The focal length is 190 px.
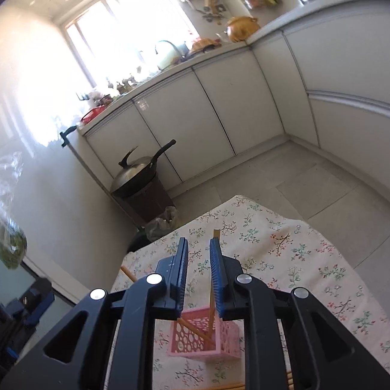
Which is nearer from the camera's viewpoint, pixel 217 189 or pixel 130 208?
pixel 130 208

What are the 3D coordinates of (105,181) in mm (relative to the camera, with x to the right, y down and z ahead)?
(-575, -93, 1088)

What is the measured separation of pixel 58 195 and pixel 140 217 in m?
0.50

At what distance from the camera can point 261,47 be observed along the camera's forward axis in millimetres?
732

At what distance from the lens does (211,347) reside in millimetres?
211

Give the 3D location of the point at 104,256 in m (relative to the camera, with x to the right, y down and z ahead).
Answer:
(-0.436, 0.292, 0.775)

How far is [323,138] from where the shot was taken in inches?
28.79

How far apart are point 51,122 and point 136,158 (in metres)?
0.60

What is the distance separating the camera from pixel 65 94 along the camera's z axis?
911 millimetres

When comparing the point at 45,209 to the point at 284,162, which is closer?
the point at 45,209

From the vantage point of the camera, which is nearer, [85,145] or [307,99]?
[307,99]

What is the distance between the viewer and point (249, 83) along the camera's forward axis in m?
0.96

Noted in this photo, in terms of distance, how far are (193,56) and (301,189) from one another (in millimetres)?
1131

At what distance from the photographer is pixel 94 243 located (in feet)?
2.46

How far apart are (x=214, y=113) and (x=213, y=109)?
19 mm

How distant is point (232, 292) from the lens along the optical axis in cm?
6.9

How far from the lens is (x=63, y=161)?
0.76 m
